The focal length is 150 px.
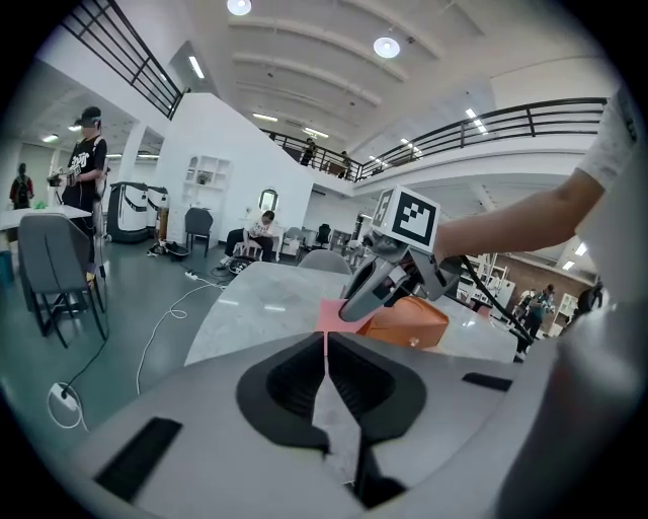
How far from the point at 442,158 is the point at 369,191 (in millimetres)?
2372

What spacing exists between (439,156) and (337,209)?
13.674ft

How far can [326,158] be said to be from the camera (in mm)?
4909

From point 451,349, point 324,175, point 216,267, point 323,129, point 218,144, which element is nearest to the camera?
point 451,349

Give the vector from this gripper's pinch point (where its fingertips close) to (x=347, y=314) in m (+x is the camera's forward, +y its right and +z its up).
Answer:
(0.092, 0.026, -0.024)

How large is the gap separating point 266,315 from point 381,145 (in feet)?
26.986

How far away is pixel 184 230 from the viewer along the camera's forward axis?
2397 mm

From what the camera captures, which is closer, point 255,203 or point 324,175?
point 255,203

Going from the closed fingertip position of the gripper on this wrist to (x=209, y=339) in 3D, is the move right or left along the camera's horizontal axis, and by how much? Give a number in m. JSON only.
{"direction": "left", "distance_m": 0.184}

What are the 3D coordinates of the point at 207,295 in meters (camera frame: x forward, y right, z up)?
(1.353, -1.211, -0.383)

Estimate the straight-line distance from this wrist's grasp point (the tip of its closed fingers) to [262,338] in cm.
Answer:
18.5

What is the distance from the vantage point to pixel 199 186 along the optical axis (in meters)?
2.548

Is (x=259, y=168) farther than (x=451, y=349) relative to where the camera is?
Yes

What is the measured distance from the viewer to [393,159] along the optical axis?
3.741 m

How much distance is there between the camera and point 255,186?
3.028 meters

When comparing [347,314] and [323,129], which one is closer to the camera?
[347,314]

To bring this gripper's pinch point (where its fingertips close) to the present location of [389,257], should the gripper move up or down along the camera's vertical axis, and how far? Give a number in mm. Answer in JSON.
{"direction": "up", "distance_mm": 54}

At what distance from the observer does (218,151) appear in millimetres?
2475

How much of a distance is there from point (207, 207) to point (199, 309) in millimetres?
2621

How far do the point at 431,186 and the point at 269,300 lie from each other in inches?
136.52

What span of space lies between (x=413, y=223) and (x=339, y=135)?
28.609 feet

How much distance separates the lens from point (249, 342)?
215 millimetres

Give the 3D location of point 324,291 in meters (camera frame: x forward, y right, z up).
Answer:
(0.494, 0.004, -0.107)

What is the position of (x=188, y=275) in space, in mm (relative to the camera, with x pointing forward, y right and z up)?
(1512, -1639, -200)

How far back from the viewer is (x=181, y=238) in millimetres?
2404

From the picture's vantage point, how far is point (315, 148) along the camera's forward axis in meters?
4.583

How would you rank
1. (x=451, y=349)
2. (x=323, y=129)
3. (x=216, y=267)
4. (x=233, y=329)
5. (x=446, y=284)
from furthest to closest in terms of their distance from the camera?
(x=323, y=129), (x=216, y=267), (x=451, y=349), (x=233, y=329), (x=446, y=284)
